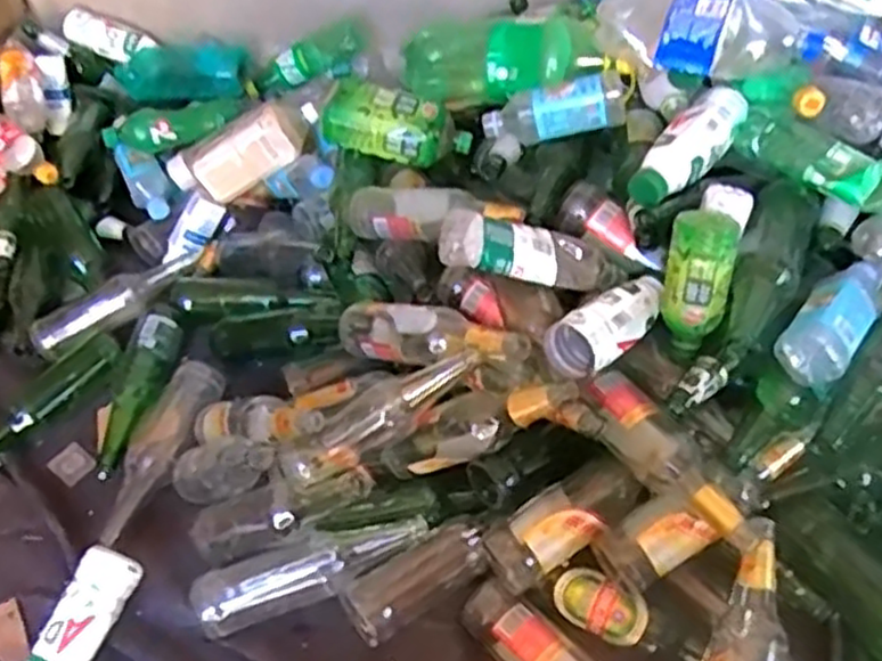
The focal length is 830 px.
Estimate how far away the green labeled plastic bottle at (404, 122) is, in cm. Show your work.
Edge pixels: (324, 106), (470, 147)
Actual span ≈ 21.2 cm
Span in the image = sqrt((470 - 324)^2 + (147 - 106)^2) = 152 px
Depth = focal length * actual span / span in the image = 830 * 21.2 / 152 = 115.8 cm
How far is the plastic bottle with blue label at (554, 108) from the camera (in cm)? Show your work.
Edge pixels: (482, 127), (628, 95)
Actual span ≈ 18.2 cm
Span in the image = sqrt((628 - 482)^2 + (127 - 95)^2) = 149 px
Depth = focal length * actual span / span in the image = 830 * 18.2 / 149 = 101.4 cm
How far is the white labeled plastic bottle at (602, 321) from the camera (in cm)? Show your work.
Edge pixels: (547, 361), (662, 285)
Actual span ≈ 14.5 cm
Span in the image = sqrt((662 - 547)^2 + (361 - 285)^2) = 138 px
Depth = focal length * actual span / span in the image = 830 * 14.5 / 138 = 87.2 cm
